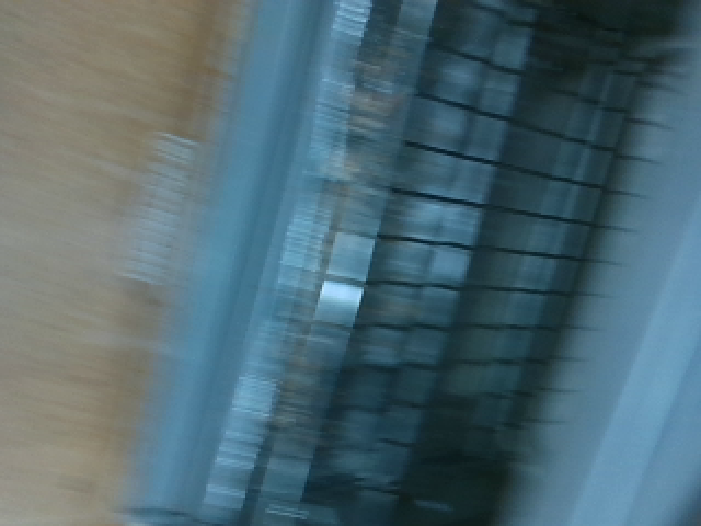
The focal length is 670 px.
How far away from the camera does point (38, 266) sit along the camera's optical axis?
1.025 feet

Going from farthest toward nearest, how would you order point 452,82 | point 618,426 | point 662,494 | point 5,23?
point 452,82, point 5,23, point 662,494, point 618,426

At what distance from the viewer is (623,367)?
0.598ft

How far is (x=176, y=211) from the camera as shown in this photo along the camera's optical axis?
1.090 feet

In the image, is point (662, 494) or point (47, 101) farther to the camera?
point (47, 101)

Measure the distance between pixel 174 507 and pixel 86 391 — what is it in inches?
3.25

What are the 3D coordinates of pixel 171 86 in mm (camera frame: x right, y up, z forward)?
(-91, 84, 325)

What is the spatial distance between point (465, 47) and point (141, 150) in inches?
6.69

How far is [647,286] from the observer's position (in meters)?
0.180

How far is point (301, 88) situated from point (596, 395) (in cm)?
16.5

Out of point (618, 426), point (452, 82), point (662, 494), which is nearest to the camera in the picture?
point (618, 426)

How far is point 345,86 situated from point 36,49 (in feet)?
0.431

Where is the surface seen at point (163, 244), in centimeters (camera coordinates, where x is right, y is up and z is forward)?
(-9.9, 0.8, 33.5)

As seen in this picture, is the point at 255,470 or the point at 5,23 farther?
the point at 255,470

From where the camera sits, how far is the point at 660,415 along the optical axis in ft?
0.630

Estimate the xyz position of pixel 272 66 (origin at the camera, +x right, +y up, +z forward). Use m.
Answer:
(-0.036, 0.079, 0.276)

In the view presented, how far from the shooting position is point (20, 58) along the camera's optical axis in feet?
0.928

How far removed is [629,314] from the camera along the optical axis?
18.2 centimetres

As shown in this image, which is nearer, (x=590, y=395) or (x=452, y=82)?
(x=590, y=395)

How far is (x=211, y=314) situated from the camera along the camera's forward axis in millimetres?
296

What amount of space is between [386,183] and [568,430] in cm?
17.6

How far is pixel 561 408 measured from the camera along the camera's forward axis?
7.52 inches

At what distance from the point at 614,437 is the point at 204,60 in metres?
0.249
